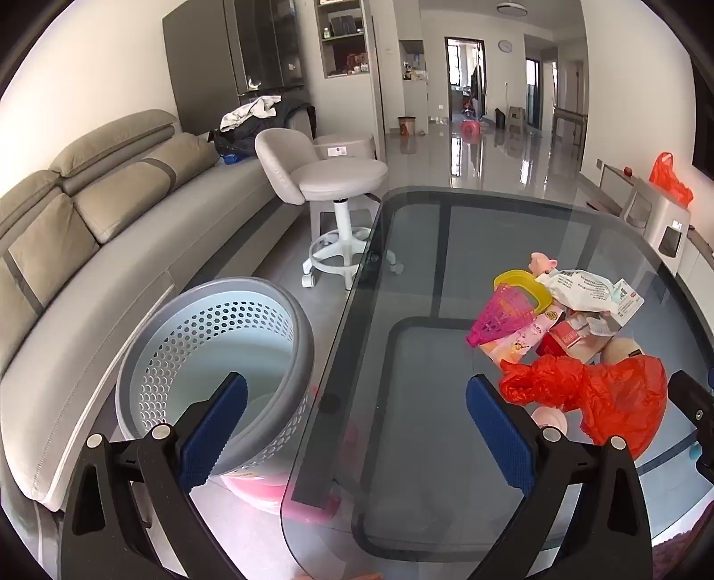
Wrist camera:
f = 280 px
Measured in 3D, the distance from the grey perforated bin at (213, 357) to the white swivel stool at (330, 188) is 531 millimeters.
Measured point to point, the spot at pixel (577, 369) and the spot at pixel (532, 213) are 465 millimeters apart.
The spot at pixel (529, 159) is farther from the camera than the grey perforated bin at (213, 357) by 2201 millimeters.
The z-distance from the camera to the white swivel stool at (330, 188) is 706 millimeters.
